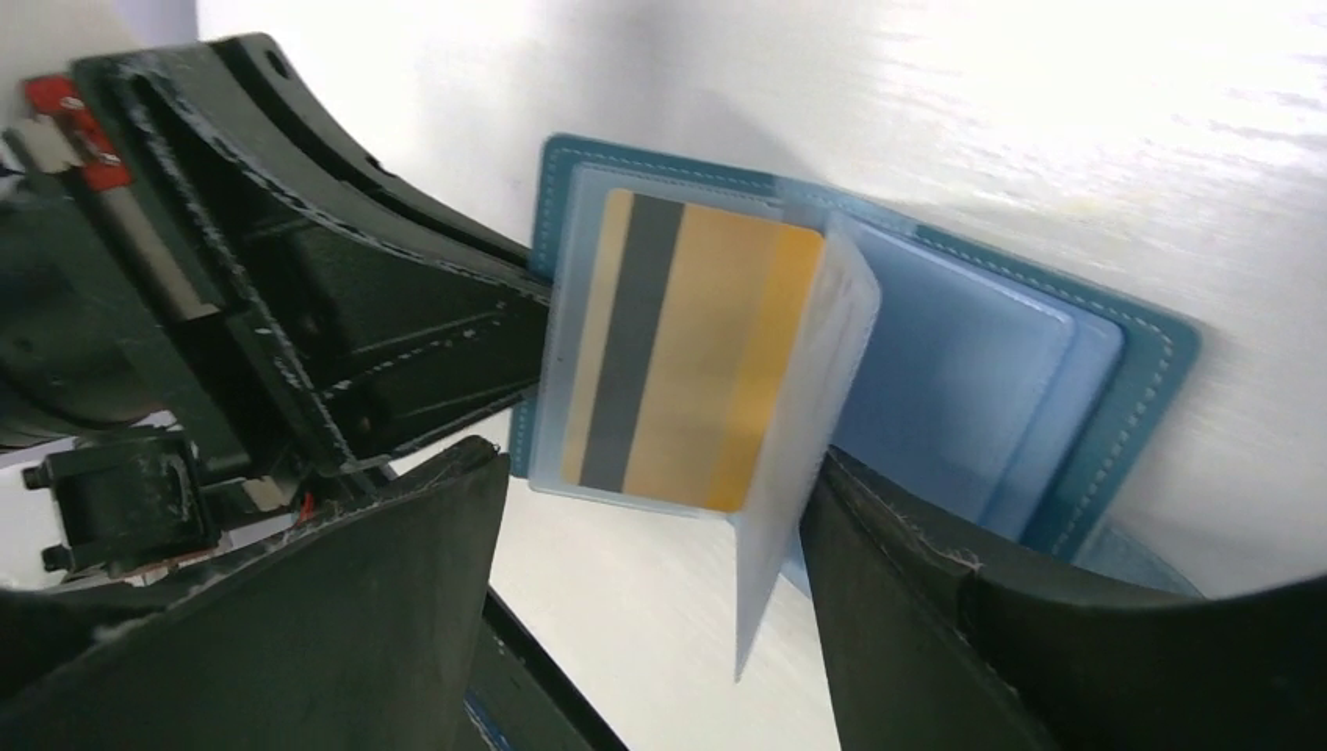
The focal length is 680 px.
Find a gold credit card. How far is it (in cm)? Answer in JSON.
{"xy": [673, 329], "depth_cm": 14.9}
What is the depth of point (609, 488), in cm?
16.5
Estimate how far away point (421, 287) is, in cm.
16.2
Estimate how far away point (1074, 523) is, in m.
0.135
